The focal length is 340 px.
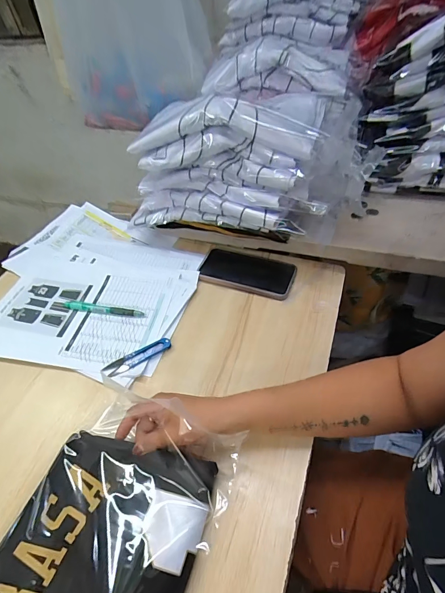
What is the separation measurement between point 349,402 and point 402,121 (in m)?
0.492

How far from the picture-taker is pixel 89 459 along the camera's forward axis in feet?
1.195

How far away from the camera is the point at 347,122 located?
0.603m

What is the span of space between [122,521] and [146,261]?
1.429 feet

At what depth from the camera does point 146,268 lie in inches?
24.56

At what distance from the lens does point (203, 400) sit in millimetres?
368

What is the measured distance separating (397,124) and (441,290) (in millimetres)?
374

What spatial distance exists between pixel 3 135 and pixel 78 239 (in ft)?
4.128

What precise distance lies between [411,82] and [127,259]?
54.9 centimetres

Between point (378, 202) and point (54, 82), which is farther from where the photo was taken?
point (54, 82)

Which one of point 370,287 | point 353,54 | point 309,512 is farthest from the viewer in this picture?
point 370,287

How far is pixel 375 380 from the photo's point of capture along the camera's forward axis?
354 mm

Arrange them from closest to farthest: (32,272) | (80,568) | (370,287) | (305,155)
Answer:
(80,568)
(305,155)
(32,272)
(370,287)

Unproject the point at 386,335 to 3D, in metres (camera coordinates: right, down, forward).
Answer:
(0.452, 0.116, 0.898)

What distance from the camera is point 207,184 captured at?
568 mm

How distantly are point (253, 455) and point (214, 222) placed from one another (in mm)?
383

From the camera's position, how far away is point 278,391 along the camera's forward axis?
0.369 meters

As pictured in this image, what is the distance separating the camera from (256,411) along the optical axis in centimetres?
35.6

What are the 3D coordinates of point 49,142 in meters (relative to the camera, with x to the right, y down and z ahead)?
(-0.717, -0.616, 1.524)

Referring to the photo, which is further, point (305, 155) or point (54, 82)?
point (54, 82)

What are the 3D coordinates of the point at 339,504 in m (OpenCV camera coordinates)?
(0.152, 0.273, 0.397)

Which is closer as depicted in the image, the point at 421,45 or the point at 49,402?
the point at 49,402

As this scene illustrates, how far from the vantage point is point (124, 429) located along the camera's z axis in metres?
0.392
